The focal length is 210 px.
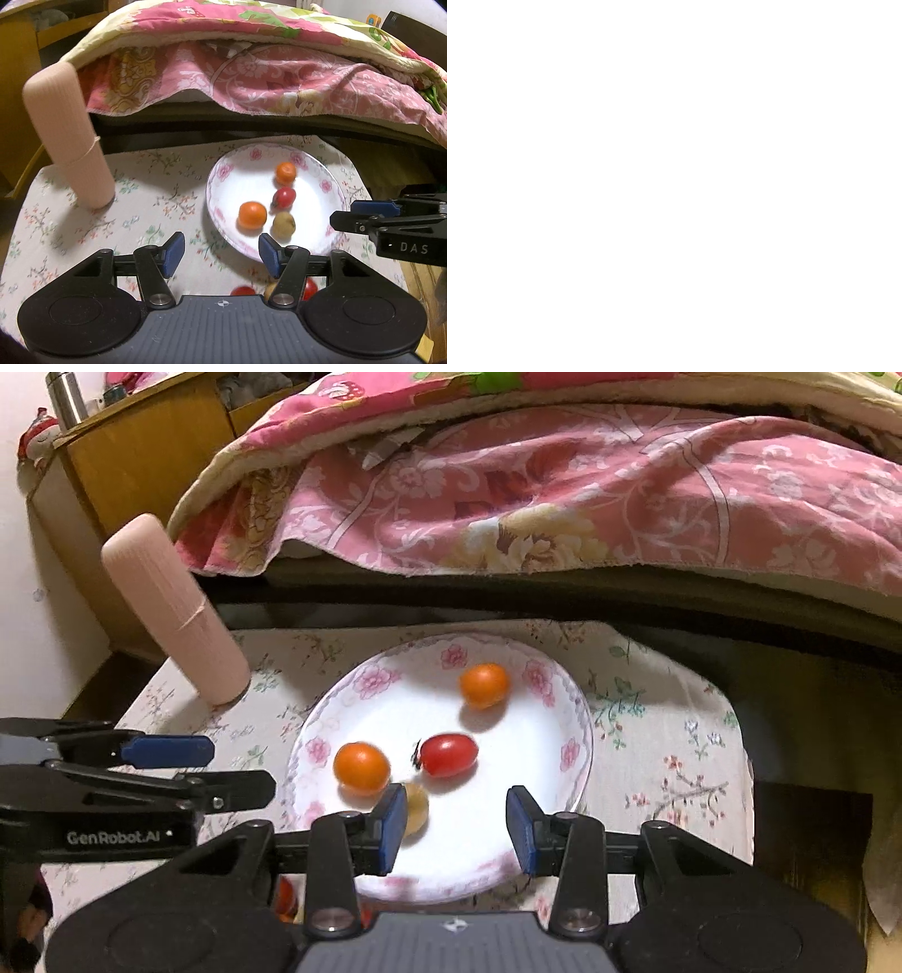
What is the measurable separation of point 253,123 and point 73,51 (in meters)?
0.28

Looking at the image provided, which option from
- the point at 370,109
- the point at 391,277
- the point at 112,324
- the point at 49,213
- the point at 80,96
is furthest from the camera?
the point at 370,109

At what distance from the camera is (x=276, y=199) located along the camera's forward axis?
249 millimetres

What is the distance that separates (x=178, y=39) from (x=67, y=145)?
0.17 metres

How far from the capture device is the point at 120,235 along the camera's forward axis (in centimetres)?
22.7

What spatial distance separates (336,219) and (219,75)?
20.9 centimetres

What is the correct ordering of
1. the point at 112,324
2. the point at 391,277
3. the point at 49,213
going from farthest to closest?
the point at 49,213 → the point at 391,277 → the point at 112,324

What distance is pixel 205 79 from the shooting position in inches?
8.38

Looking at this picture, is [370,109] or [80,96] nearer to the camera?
[80,96]

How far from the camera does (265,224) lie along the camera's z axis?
0.807 feet

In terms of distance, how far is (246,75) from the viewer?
0.771 ft

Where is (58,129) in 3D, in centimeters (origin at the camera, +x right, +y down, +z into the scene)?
(-15.0, -5.4, 14.2)

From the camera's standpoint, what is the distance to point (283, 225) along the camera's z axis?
0.722 feet

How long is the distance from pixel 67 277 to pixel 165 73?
0.729 ft

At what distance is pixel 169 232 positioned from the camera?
0.24 meters

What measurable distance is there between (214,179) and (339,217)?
14.9 cm

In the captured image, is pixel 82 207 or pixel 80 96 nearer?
pixel 80 96

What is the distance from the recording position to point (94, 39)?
16.7 centimetres

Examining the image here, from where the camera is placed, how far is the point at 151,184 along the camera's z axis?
0.28 meters

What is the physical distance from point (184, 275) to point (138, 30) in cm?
28.0

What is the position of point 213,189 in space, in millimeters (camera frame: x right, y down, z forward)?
(-11, 1, 246)

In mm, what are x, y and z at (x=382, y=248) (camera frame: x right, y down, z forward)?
(113, 42, 112)
